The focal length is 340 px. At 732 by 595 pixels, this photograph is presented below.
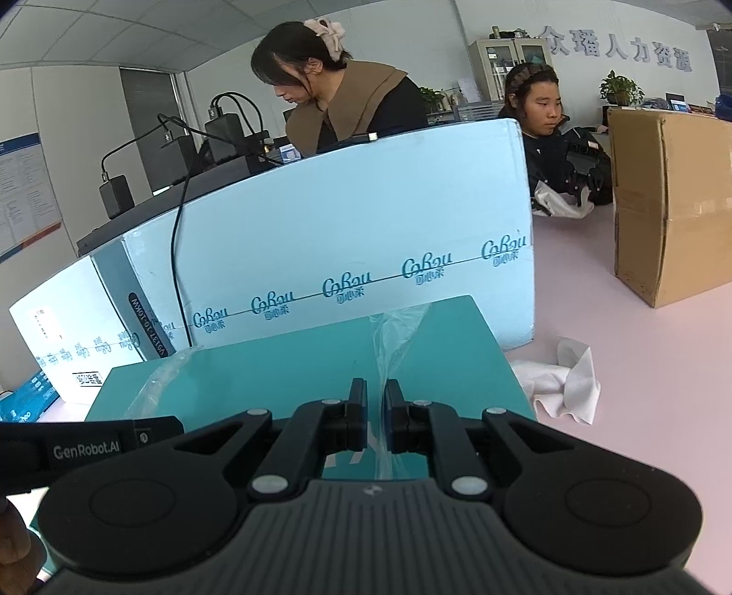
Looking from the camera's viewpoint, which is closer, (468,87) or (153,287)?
(153,287)

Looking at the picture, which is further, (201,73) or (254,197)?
(201,73)

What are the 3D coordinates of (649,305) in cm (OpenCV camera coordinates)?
(41.3, 0.2, 37.7)

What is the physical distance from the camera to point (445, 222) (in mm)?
323

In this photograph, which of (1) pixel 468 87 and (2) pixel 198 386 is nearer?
(2) pixel 198 386

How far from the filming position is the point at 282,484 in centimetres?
5.5

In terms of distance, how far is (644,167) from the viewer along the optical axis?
31.1cm

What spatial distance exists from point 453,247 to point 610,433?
0.249 meters

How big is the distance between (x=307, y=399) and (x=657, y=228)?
0.465 meters

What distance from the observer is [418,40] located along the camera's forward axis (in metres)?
2.819

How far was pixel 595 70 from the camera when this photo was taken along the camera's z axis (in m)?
2.641

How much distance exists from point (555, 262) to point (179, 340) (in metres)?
0.621

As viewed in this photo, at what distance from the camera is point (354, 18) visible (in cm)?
272.3

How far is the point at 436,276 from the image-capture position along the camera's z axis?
34.9 centimetres

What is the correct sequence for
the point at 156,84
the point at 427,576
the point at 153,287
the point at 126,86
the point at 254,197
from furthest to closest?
1. the point at 156,84
2. the point at 126,86
3. the point at 153,287
4. the point at 254,197
5. the point at 427,576

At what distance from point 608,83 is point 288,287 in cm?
310.4

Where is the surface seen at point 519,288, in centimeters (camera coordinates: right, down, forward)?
(16.9, -1.8, 35.7)

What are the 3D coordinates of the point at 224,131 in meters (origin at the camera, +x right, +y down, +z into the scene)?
(-0.186, -0.221, 0.368)

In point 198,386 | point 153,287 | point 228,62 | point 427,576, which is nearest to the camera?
point 427,576

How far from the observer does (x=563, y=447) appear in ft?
0.215

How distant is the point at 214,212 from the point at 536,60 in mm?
3783

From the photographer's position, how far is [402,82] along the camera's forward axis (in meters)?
0.668

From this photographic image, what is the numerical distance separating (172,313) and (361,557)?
412 mm
